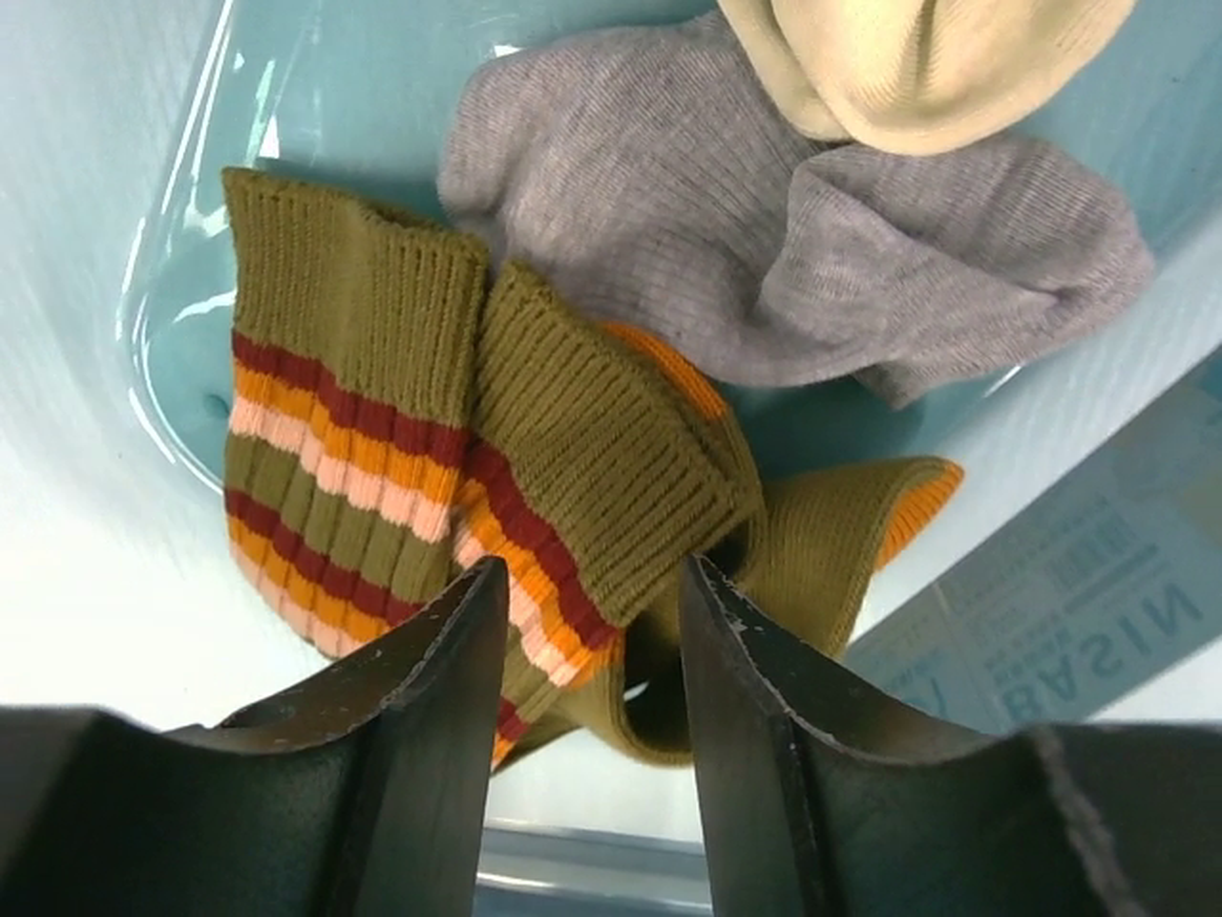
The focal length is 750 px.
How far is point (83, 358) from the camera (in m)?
0.21
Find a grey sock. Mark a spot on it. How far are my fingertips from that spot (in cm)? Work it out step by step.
Where the fingertips would meet: pixel (592, 566), depth ≈ 14.9 cm
Grey sock: pixel (625, 161), depth ≈ 14.1 cm
Ahead = object depth − fingertip depth = 14.1 − 14.9 = -0.8 cm
Right of the fingertips ≈ 0.6 cm
Down from the fingertips ≈ -7.7 cm
Distance = √(ahead² + right² + down²) = √((-0.8)² + 0.6² + (-7.7)²) = 7.8 cm
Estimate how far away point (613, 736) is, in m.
0.17
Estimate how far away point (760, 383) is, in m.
0.15
